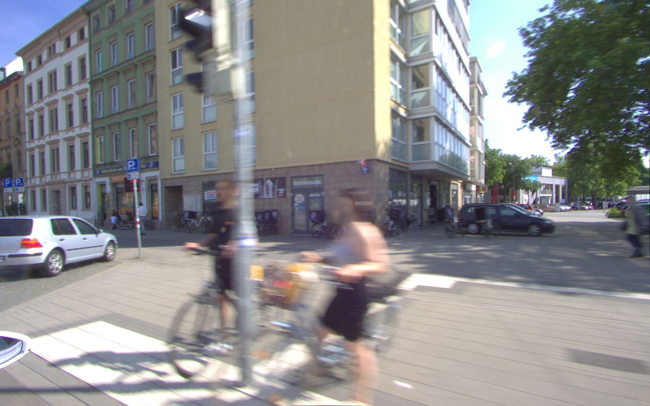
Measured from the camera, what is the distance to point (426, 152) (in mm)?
17480

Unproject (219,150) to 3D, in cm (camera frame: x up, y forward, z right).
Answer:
(325, 1900, -603)

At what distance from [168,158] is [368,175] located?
14.2m

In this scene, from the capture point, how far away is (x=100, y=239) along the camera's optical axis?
9.87m

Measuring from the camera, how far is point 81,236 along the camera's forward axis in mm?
8988

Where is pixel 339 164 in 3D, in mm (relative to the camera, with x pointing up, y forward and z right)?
(1939, 15006, 639)

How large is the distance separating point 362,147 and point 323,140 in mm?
2049

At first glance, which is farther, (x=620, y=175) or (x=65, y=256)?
(x=620, y=175)

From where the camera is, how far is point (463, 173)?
23.9 m

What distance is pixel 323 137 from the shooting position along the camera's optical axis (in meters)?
15.4

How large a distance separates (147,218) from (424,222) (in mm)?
16445

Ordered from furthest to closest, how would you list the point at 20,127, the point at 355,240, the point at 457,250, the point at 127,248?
the point at 20,127 > the point at 127,248 > the point at 457,250 > the point at 355,240

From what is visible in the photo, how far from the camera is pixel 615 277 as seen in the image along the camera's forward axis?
259 inches

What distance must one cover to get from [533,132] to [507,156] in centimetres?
4730

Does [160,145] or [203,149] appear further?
[160,145]

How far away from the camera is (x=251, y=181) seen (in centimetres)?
281

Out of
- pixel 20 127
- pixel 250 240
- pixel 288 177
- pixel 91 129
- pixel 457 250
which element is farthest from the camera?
pixel 20 127

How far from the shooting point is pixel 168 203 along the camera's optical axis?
877 inches

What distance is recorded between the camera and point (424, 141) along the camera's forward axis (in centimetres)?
2011

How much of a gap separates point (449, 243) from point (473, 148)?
74.4 feet

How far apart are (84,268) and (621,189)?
10144cm

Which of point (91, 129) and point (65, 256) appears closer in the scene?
point (65, 256)

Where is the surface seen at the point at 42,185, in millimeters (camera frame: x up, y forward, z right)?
(2252, 32976, -28080)
